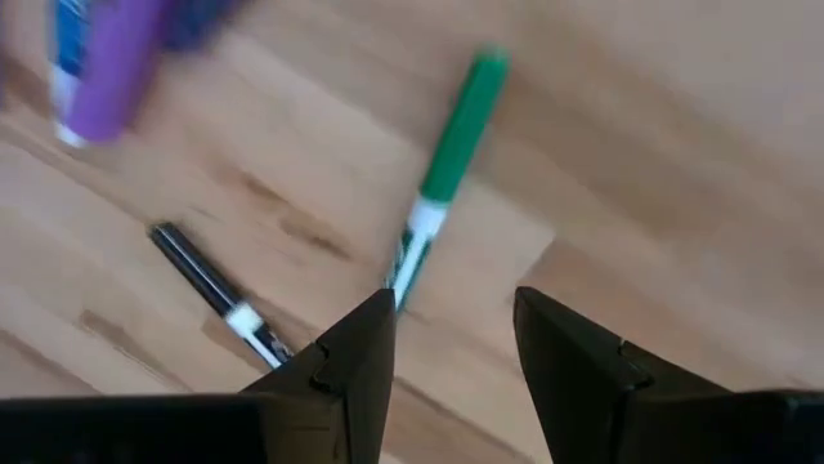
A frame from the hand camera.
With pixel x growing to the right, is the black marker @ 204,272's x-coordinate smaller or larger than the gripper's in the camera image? smaller
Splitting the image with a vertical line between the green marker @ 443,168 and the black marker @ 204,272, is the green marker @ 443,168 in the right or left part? right
